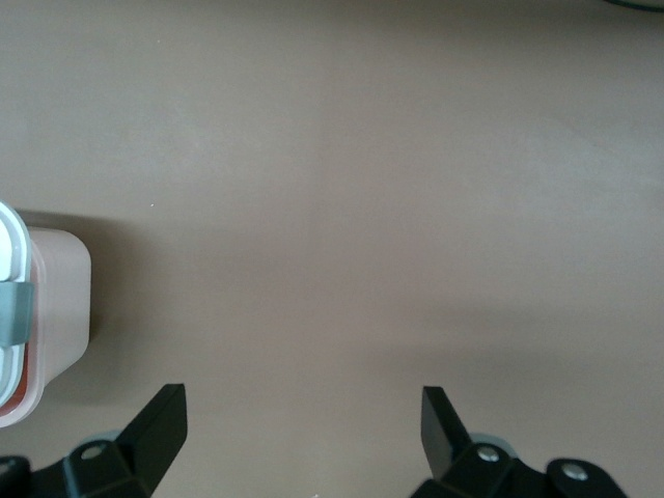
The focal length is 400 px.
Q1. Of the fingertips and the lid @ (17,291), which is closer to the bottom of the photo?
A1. the fingertips

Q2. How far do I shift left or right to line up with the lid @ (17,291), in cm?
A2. left by 30.3 centimetres

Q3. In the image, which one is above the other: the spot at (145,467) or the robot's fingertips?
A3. the robot's fingertips

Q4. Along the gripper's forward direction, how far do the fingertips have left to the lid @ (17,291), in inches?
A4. 9.2 inches

